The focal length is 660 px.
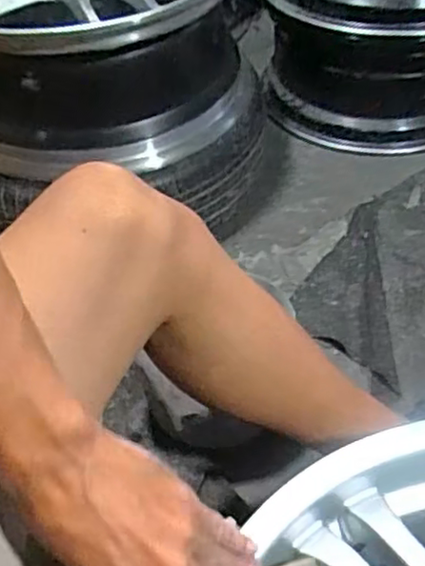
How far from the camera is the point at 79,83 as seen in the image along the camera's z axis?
874 mm

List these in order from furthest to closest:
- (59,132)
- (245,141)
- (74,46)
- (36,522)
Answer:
1. (245,141)
2. (59,132)
3. (74,46)
4. (36,522)

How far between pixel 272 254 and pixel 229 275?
0.510 m

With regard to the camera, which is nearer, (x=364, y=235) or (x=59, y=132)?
(x=59, y=132)

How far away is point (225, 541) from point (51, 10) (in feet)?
2.472

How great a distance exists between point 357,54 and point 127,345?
2.759ft

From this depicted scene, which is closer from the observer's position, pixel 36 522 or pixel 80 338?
pixel 36 522

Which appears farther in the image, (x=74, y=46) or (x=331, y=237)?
(x=331, y=237)

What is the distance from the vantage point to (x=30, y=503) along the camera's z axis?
13.18 inches

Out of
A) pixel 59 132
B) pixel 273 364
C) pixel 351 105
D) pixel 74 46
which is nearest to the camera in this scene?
pixel 273 364

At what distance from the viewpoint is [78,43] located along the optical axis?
2.612 ft

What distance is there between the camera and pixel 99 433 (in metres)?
0.351

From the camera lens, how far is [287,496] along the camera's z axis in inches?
18.14

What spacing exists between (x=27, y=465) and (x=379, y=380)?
561mm

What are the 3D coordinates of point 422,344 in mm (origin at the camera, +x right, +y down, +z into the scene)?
(269, 79, 849)

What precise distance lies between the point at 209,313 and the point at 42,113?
21.64 inches

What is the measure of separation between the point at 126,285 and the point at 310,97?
2.923 feet

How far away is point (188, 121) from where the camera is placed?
93.9 cm

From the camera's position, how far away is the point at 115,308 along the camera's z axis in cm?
42.8

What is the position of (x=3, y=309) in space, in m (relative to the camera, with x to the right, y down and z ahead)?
(-0.105, 0.013, 0.333)

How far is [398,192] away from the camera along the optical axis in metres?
1.082

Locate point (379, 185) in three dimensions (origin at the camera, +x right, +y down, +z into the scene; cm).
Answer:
(27.6, -16.0, 110.3)

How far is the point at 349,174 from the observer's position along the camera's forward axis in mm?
1138
